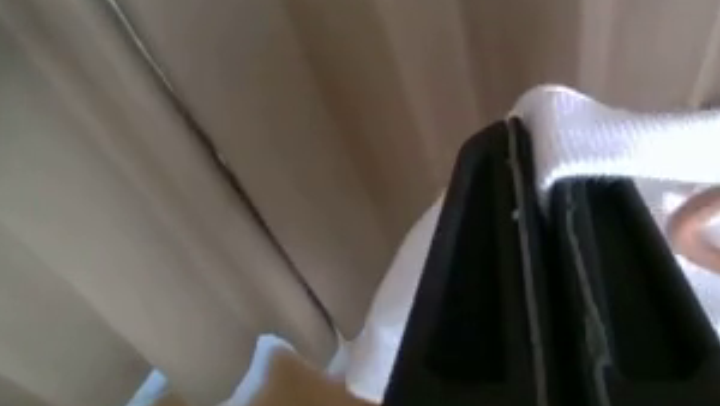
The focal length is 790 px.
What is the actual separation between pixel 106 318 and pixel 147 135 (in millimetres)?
283

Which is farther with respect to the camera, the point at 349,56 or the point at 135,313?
the point at 135,313

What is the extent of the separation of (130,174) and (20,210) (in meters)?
0.109

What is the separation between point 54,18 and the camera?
2.090 ft

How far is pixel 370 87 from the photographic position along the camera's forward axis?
82.2 cm

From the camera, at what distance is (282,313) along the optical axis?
3.635 feet

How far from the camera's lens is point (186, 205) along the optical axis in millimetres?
905

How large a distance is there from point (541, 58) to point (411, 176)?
0.744 ft

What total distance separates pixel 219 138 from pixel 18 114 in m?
0.172

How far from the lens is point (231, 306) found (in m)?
1.141

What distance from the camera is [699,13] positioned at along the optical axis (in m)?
0.891

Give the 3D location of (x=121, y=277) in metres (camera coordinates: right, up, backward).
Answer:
(-0.271, -0.085, -0.952)

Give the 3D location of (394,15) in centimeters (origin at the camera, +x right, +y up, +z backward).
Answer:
(3.4, 17.8, -74.1)

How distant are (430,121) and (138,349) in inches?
18.90

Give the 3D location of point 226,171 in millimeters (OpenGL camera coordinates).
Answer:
(-134, 33, -835)

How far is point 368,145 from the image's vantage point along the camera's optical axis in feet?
3.001

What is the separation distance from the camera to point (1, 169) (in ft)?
2.470

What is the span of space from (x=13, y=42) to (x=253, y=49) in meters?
0.189

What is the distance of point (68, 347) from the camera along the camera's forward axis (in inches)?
41.69

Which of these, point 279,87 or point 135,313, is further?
point 135,313
